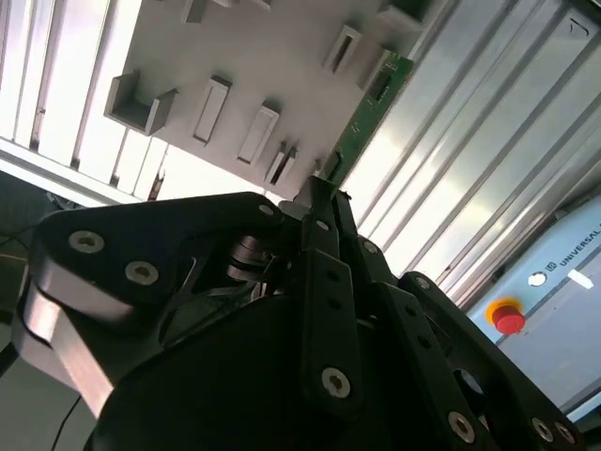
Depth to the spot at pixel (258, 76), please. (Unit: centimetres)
31.2 cm
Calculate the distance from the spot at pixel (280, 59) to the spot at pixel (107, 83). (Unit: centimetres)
15.6 cm
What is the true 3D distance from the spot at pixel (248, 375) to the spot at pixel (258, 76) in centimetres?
28.8 cm
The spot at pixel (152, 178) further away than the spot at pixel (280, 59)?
yes
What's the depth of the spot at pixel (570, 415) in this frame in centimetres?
47.6 cm
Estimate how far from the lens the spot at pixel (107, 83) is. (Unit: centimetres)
32.6 cm
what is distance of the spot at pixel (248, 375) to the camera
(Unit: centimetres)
6.7 cm
